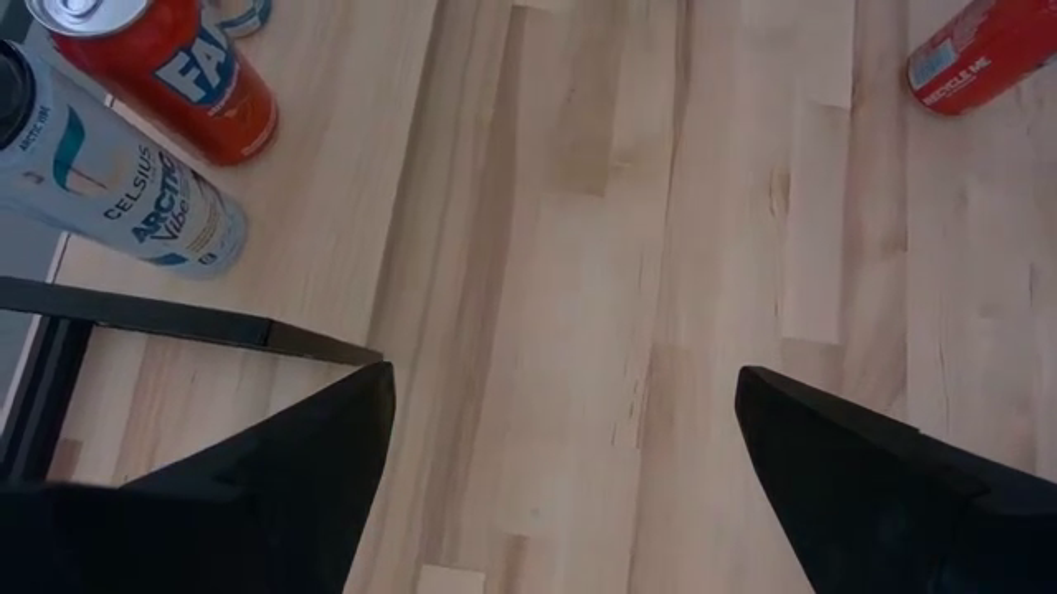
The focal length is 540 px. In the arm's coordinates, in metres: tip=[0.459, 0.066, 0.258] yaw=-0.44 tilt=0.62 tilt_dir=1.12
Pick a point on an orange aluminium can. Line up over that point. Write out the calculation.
Orange aluminium can: at (993, 47)
Going straight down, the gripper lands at: (544, 435)
Gap right in the picture ≈ 0.297 m
Gap up in the picture ≈ 0.247 m
Picture right, in the arm's axes = (cos(yaw), sin(yaw)) = (cos(-0.44), sin(-0.44)) = (0.905, -0.426)
Picture up, in the arm's axes = (-sin(yaw), cos(yaw)) = (0.426, 0.905)
Move = gap right × picture right + gap up × picture up = 0.297 × (0.905, -0.426) + 0.247 × (0.426, 0.905) = (0.374, 0.097) m
Target = tip + move = (0.459, 0.066) + (0.374, 0.097) = (0.833, 0.163) m
Length of the move = √(0.374² + 0.097²) = 0.386 m
Lined up before the move (within 0.02 m)? 0.386 ≥ 0.02, so no
